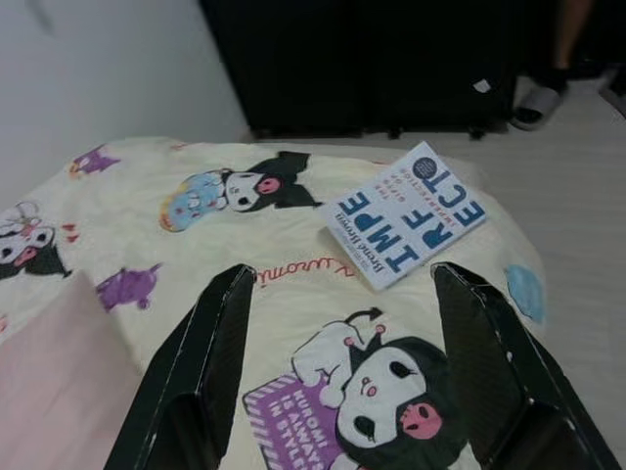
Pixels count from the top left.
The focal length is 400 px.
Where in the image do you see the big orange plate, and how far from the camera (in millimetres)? not visible
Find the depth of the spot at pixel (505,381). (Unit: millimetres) 74
